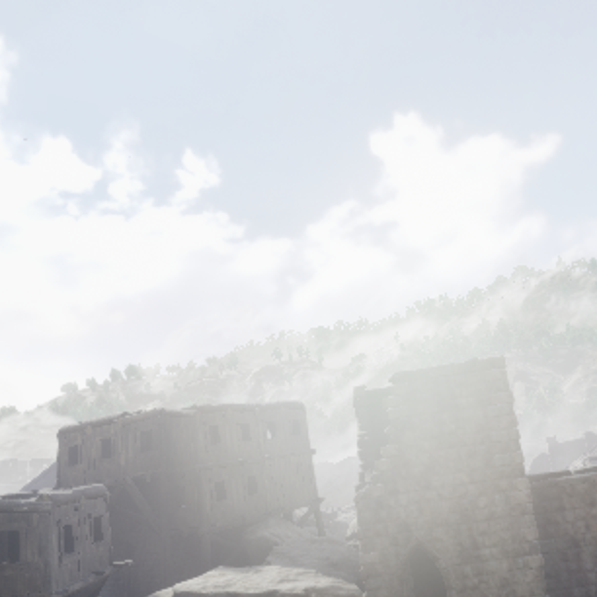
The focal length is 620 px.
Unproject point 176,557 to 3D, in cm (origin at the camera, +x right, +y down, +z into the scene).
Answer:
(-541, 1252, 3212)

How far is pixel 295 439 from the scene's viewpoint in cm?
3800

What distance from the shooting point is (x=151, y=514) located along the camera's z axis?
31746mm

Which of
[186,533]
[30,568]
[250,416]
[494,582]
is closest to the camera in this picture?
[494,582]

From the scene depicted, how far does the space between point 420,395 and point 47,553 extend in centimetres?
1302

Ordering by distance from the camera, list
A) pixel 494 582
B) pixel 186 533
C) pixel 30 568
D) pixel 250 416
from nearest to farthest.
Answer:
pixel 494 582 < pixel 30 568 < pixel 186 533 < pixel 250 416

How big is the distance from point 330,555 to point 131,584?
11.4m

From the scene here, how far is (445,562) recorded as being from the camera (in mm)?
20741

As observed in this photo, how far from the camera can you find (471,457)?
69.8 ft

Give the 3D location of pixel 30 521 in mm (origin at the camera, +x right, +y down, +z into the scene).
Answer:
(-8292, 7255, 22369)

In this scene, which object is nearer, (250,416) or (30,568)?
(30,568)

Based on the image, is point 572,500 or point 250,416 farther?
point 250,416

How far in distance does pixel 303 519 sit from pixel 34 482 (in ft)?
102

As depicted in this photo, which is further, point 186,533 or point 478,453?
point 186,533

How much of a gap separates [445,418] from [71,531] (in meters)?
13.5

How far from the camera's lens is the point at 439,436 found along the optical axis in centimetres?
2167

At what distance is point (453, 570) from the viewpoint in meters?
20.6

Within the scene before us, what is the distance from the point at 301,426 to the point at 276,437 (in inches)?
102

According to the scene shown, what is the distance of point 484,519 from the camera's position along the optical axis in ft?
68.1

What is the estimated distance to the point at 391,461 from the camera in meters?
21.8

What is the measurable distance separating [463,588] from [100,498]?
14337 mm

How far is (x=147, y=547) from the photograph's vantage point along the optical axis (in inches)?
1279

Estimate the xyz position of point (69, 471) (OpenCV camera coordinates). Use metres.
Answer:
(-10.69, 8.52, 33.45)
